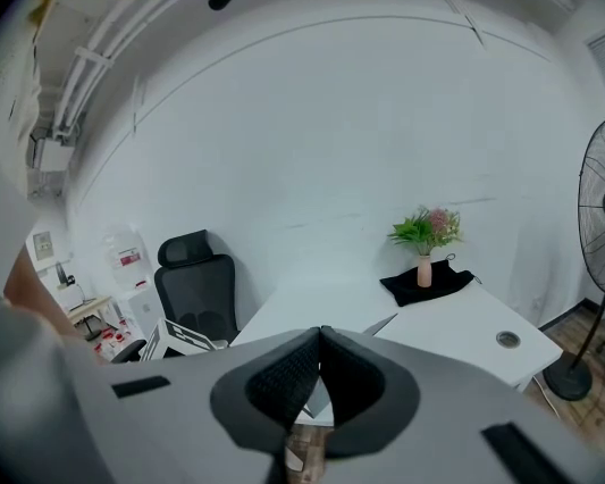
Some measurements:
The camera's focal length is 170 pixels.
Input: Which is the far one, the surface at 435,202 or the surface at 177,292?
Output: The surface at 177,292.
Input: Which is the far one, the surface at 301,169 or the surface at 396,374?
Output: The surface at 301,169.
Input: Which is the far one, the surface at 452,345 or the surface at 468,210?
Output: The surface at 468,210.
Input: Range to the surface at 185,135? Measure in m.
Output: 0.822 m.
